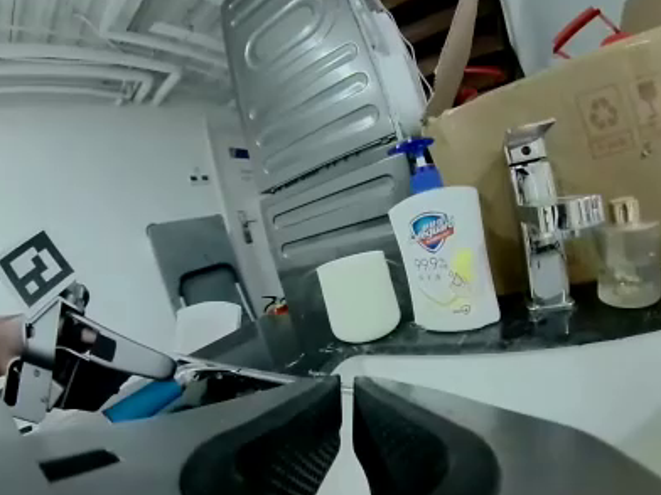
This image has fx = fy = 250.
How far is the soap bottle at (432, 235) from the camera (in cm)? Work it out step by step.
Real size ≈ 8.4 cm
Opposite edges: (399, 242), (482, 226)
Size in pixels = √((482 − 399)² + (242 − 226)²) = 85 px
Distance from the camera = focal length × real size ÷ size in pixels = 250 × 8.4 ÷ 85 = 24.7 cm
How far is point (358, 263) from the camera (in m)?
0.290
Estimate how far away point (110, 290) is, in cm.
141.6
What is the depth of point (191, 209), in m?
2.080
